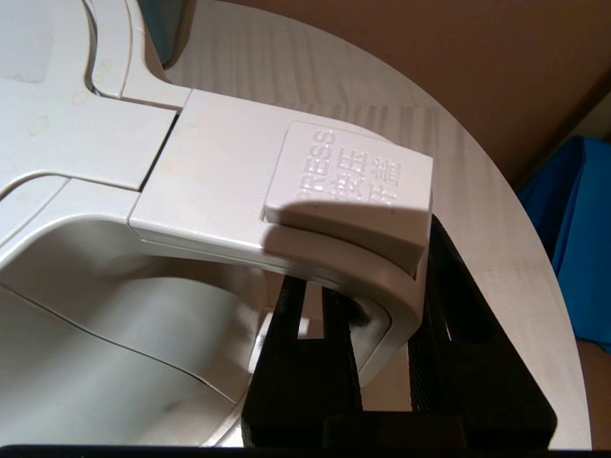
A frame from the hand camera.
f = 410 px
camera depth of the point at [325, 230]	0.076 m
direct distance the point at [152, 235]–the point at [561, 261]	0.473 m
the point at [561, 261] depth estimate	0.431 m
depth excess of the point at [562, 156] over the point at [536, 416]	0.407 m
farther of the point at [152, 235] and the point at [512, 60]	the point at [512, 60]
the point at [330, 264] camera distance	0.073 m
